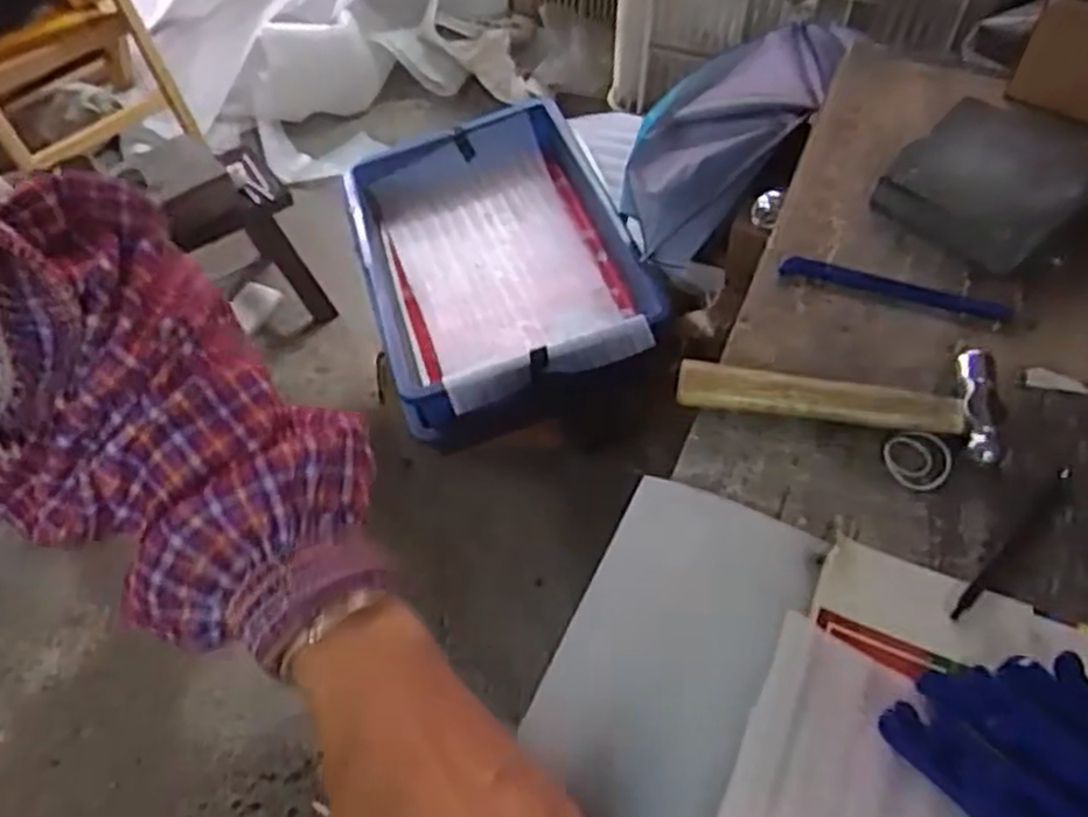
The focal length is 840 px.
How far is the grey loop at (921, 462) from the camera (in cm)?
40.6
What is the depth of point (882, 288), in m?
0.466
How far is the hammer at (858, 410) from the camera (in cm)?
42.7
